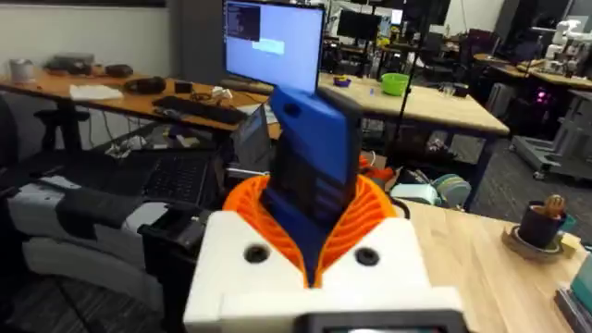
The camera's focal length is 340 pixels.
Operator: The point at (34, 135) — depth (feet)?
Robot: 6.5
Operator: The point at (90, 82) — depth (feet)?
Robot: 6.2
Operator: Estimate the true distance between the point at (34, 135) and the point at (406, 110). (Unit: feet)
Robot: 8.4
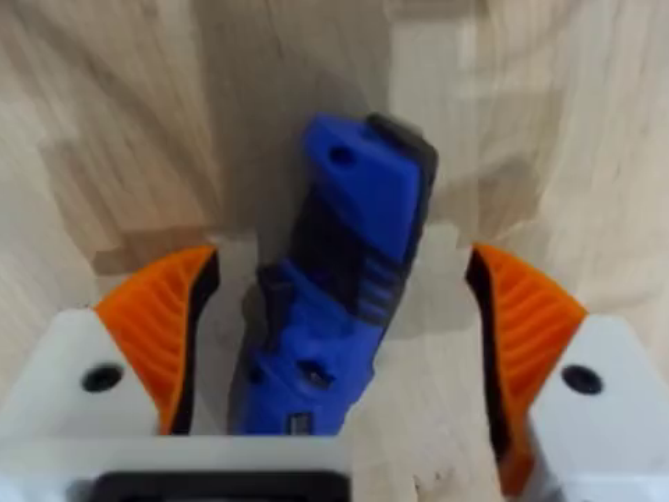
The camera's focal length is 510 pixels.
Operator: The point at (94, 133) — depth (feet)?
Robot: 0.5
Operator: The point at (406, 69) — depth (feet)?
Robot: 0.5
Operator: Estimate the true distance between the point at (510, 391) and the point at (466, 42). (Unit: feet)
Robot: 0.4
